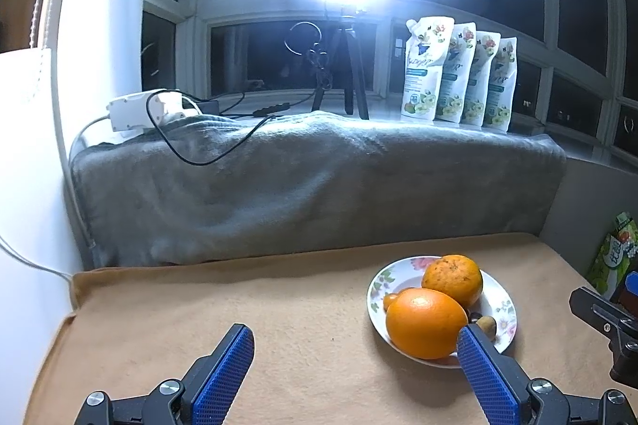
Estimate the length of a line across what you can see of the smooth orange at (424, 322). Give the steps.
True size ≈ 6.2 cm
Opposite edges: (409, 354), (439, 292)
Size in pixels = sqrt((439 - 409)^2 + (354 - 292)^2) = 69 px
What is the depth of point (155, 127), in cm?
29.5
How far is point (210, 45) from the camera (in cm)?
79.4
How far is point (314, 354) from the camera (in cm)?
29.1
